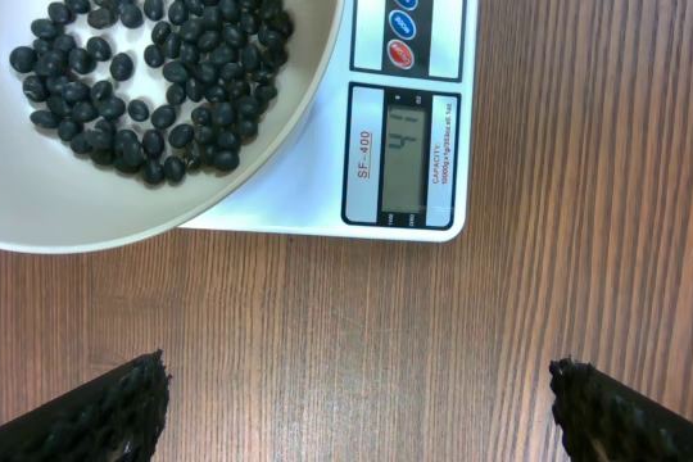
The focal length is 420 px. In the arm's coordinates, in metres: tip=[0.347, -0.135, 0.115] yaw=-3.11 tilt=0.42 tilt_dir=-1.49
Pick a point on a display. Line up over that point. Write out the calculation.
Display: at (402, 200)
Going straight down, the gripper lands at: (373, 288)
Error right in the picture ≈ 0.013 m
Error up in the picture ≈ 0.046 m
Picture right, in the arm's axes = (cos(yaw), sin(yaw)) = (cos(-3.11), sin(-3.11)) = (-1.000, -0.032)
Picture up, in the arm's axes = (-sin(yaw), cos(yaw)) = (0.032, -1.000)
Move = error right × picture right + error up × picture up = 0.013 × (-1.000, -0.032) + 0.046 × (0.032, -1.000) = (-0.012, -0.046) m
Target = tip + move = (0.347, -0.135) + (-0.012, -0.046) = (0.335, -0.181) m
Length of the move = √((-0.012)² + (-0.046)²) = 0.048 m
Already lined up (within 0.02 m)? 0.048 ≥ 0.02, so no
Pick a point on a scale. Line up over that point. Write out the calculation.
Scale: at (367, 180)
Going straight down, the gripper lands at: (373, 288)
Error right in the picture ≈ -0.003 m
Error up in the picture ≈ 0.055 m
Picture right, in the arm's axes = (cos(yaw), sin(yaw)) = (cos(-3.11), sin(-3.11)) = (-1.000, -0.032)
Picture up, in the arm's axes = (-sin(yaw), cos(yaw)) = (0.032, -1.000)
Move = error right × picture right + error up × picture up = -0.003 × (-1.000, -0.032) + 0.055 × (0.032, -1.000) = (0.005, -0.055) m
Target = tip + move = (0.347, -0.135) + (0.005, -0.055) = (0.352, -0.190) m
Length of the move = √(0.005² + (-0.055)²) = 0.055 m
Already lined up (within 0.02 m)? 0.055 ≥ 0.02, so no
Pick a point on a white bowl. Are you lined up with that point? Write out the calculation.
White bowl: at (45, 204)
Going straight down, the gripper lands at: (373, 288)
Error right in the picture ≈ -0.120 m
Error up in the picture ≈ 0.040 m
Picture right, in the arm's axes = (cos(yaw), sin(yaw)) = (cos(-3.11), sin(-3.11)) = (-1.000, -0.032)
Picture up, in the arm's axes = (-sin(yaw), cos(yaw)) = (0.032, -1.000)
Move = error right × picture right + error up × picture up = -0.120 × (-1.000, -0.032) + 0.040 × (0.032, -1.000) = (0.121, -0.036) m
Target = tip + move = (0.347, -0.135) + (0.121, -0.036) = (0.468, -0.171) m
Length of the move = √(0.121² + (-0.036)²) = 0.126 m
Lined up (within 0.02 m)? 0.126 ≥ 0.02, so no
